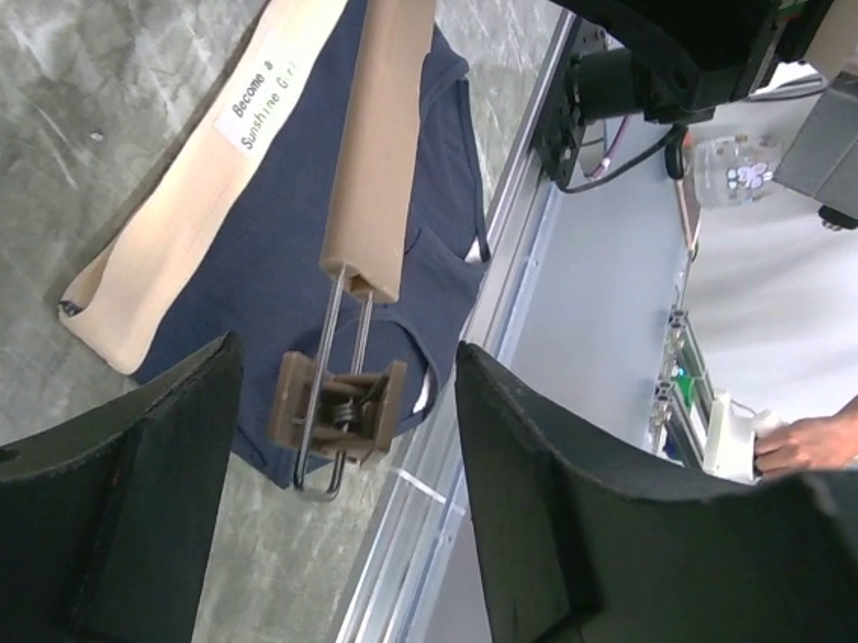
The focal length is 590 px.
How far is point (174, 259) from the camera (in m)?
0.246
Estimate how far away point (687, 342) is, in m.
0.904
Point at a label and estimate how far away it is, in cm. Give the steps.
Position in the image: (258, 109)
Edge pixels: (239, 83), (289, 114)
Span in the image = sqrt((289 - 239)^2 + (114 - 83)^2) = 59 px
Real span ≈ 2.9 cm
Distance from the camera = focal length * real span / span in the image = 590 * 2.9 / 59 = 29.0 cm
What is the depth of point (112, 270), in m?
0.222
